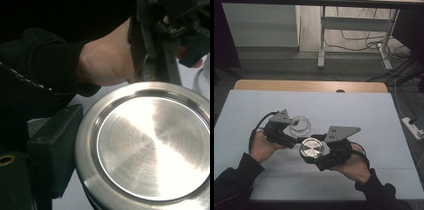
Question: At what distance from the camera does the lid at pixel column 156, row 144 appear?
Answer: I'd say 7.2 cm.

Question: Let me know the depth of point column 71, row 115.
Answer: Looks like 8.5 cm.

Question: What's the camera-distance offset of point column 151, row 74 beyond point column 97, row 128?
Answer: 6.2 cm behind.

